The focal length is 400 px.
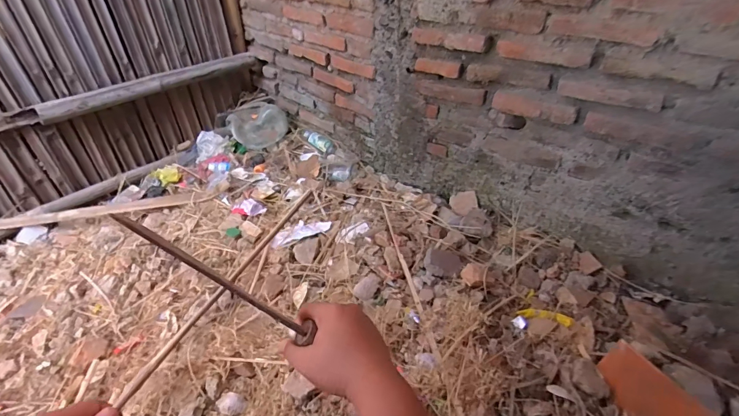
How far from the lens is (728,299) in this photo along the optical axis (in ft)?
3.33

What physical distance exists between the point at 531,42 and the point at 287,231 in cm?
85.1

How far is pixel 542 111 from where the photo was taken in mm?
1054

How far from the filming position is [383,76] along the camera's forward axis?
126.5 cm

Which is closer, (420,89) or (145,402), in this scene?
(145,402)

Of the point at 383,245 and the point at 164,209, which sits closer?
the point at 383,245

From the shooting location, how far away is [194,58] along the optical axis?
1505mm

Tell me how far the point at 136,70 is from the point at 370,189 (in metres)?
0.91

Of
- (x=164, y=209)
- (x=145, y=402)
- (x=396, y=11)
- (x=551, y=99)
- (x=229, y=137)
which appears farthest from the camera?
(x=229, y=137)

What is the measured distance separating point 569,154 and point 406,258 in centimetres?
52.1

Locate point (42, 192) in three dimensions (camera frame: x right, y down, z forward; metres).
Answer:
(-1.067, -0.049, 1.298)

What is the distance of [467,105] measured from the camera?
1.17 m

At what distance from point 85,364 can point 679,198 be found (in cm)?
145.6

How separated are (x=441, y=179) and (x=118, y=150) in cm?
115.2

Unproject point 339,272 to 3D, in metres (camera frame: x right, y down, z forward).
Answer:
(-0.082, 0.176, 1.093)

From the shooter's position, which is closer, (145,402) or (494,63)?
(145,402)

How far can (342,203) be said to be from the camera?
4.405 feet

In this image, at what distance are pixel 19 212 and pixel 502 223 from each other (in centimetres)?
152.7

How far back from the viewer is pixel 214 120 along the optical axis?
166.1cm

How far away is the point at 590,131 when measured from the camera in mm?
1014

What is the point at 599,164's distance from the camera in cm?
103.5

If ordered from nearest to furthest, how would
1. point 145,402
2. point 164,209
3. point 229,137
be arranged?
point 145,402 < point 164,209 < point 229,137

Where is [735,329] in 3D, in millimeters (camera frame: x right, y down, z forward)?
(930, 310, 1011)
